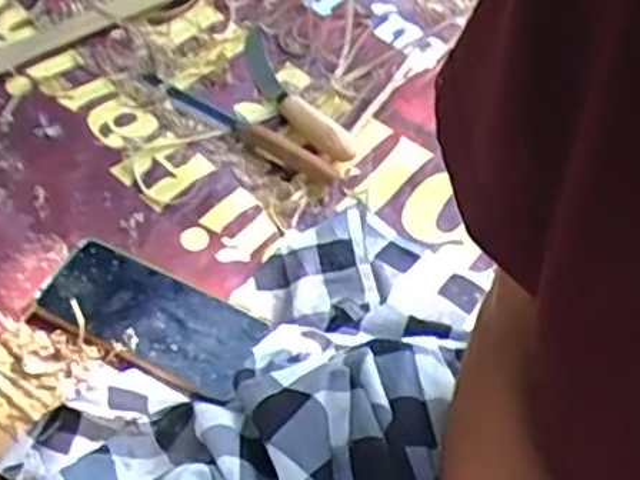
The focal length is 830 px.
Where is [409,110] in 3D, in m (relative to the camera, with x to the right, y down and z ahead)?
(0.084, -0.122, 0.787)

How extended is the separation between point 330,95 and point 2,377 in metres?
0.389

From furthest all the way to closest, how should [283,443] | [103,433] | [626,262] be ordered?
[103,433] → [283,443] → [626,262]

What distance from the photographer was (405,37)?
83.2 centimetres

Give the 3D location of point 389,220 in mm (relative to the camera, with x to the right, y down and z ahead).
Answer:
(59, -17, 713)

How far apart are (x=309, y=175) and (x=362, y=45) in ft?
0.585

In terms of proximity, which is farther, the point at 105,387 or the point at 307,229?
the point at 307,229

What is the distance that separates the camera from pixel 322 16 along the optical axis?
821mm

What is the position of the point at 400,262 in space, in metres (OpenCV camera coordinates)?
(0.065, 0.018, 0.669)

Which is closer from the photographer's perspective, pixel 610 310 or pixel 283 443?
pixel 610 310

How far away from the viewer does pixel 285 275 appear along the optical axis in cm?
65.6

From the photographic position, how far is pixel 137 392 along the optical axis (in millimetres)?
582

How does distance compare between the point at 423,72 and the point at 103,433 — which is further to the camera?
the point at 423,72

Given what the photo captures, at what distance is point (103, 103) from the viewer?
0.765 m

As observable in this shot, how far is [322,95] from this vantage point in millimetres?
791

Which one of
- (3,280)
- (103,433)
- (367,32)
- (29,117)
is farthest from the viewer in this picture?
(367,32)

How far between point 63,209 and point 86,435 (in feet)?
0.717

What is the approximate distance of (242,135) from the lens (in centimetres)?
75.4

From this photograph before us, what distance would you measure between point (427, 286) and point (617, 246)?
396 millimetres

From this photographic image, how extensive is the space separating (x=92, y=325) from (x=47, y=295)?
49 mm

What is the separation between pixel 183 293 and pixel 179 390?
8.2 cm

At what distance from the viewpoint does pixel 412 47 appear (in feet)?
2.703

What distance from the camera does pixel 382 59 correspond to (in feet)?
2.662
